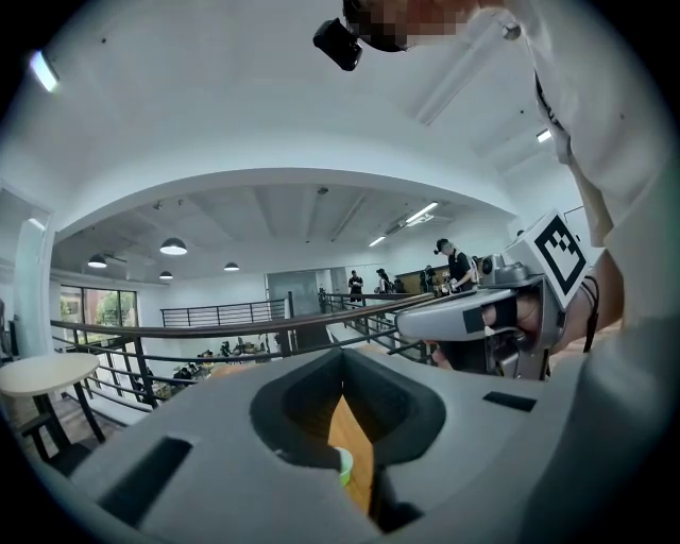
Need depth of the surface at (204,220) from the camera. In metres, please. 3.90 metres.
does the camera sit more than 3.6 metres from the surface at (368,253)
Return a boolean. True
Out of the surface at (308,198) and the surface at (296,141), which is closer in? The surface at (296,141).
